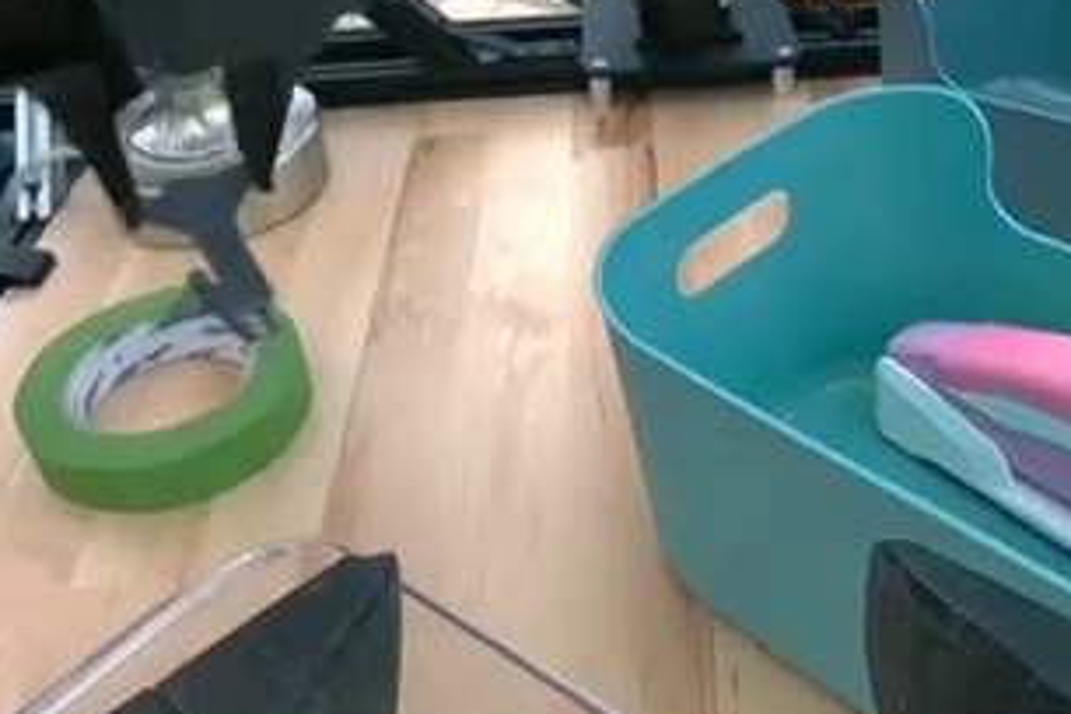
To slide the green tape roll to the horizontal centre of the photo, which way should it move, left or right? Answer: right
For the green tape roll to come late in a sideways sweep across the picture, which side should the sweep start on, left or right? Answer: right
